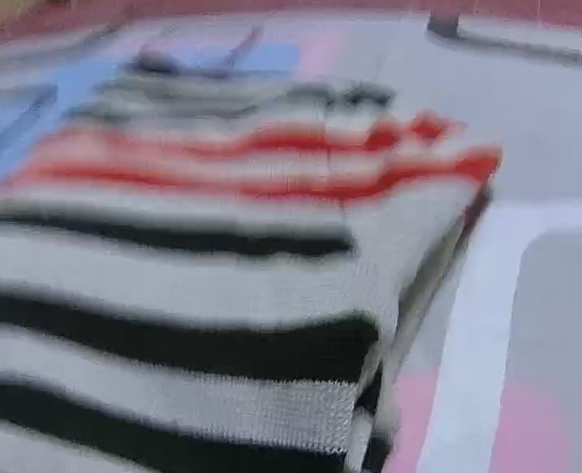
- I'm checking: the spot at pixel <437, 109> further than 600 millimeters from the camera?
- No.
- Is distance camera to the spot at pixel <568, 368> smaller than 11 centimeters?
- No.
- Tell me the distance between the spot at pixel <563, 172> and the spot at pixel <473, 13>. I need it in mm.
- 1118 millimeters.
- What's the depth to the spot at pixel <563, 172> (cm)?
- 32.0 centimeters.
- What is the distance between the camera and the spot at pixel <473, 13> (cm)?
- 129.3 centimeters.
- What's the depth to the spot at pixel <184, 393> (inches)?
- 6.4 inches.
